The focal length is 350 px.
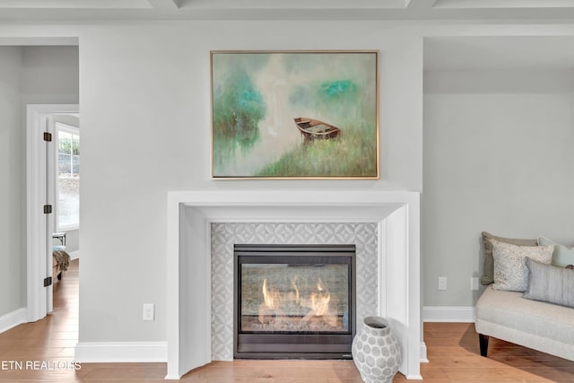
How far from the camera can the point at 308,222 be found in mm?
2480

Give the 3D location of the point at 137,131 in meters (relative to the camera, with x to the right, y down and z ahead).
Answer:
(-1.04, -0.42, 2.45)

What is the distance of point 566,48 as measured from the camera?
2.61m

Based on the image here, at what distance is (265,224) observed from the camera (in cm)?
252

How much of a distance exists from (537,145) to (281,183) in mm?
2426

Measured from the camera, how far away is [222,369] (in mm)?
2375

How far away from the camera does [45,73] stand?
10.1 feet

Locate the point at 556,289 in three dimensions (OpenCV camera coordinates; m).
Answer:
(1.81, 0.66, 2.36)

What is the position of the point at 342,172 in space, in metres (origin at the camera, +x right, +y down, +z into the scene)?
(0.38, -0.13, 2.42)

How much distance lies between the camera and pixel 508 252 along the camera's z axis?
2.75 metres

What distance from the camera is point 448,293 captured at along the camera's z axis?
10.5ft

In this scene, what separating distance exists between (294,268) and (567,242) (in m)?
2.54

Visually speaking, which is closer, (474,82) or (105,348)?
(105,348)

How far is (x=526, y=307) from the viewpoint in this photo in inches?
92.7

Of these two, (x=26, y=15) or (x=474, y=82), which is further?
(x=474, y=82)

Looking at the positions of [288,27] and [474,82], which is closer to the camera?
[288,27]

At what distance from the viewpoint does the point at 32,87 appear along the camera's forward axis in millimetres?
3090

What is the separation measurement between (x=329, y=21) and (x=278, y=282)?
188cm

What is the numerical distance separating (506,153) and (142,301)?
10.7 ft

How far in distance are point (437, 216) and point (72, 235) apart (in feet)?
19.5

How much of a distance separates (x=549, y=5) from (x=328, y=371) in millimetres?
2764
